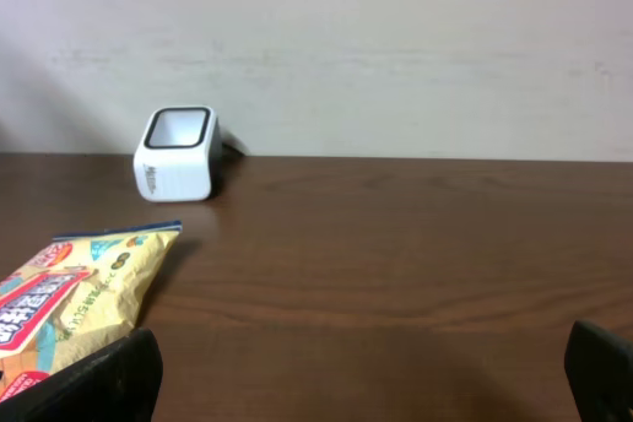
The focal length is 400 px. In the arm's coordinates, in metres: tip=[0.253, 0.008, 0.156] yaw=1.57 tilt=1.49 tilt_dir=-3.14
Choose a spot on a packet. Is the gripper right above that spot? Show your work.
Packet: at (60, 308)
Where the gripper would land: below the picture
Gap right in the picture ≈ -0.225 m
Gap up in the picture ≈ 0.157 m
Picture right, in the arm's axes = (cos(yaw), sin(yaw)) = (cos(1.57), sin(1.57)) = (0.001, 1.000)
Picture up, in the arm's axes = (-sin(yaw), cos(yaw)) = (-1.000, 0.001)
Move = gap right × picture right + gap up × picture up = -0.225 × (0.001, 1.000) + 0.157 × (-1.000, 0.001) = (-0.157, -0.225) m
Target = tip + move = (0.253, 0.008) + (-0.157, -0.225) = (0.096, -0.217) m
Distance to move = √((-0.157)² + (-0.225)²) = 0.274 m
Lined up (within 0.02 m)? 0.274 ≥ 0.02, so no
